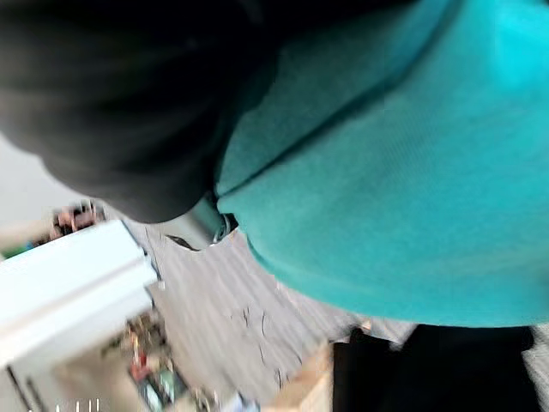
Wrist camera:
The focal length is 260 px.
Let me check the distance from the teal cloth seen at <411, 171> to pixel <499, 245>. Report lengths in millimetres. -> 35 mm
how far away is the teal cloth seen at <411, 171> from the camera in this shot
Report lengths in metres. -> 0.072 m
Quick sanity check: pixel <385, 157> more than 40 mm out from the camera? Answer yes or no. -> yes
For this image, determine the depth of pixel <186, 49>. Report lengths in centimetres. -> 5.9 cm
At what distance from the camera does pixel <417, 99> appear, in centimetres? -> 6.3 cm
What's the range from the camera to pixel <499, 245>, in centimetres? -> 7.5 cm
